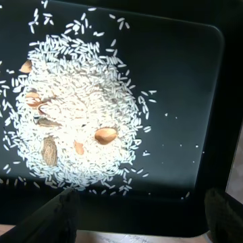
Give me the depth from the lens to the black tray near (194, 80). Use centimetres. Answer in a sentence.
The image puts the black tray near (194, 80) at a depth of 18.8 centimeters.

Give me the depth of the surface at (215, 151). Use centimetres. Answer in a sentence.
The image puts the surface at (215, 151) at a depth of 18.8 centimeters.

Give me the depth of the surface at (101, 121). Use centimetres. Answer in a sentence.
The image puts the surface at (101, 121) at a depth of 19.2 centimeters.

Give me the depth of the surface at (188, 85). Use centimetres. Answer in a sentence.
The image puts the surface at (188, 85) at a depth of 18.9 centimeters.

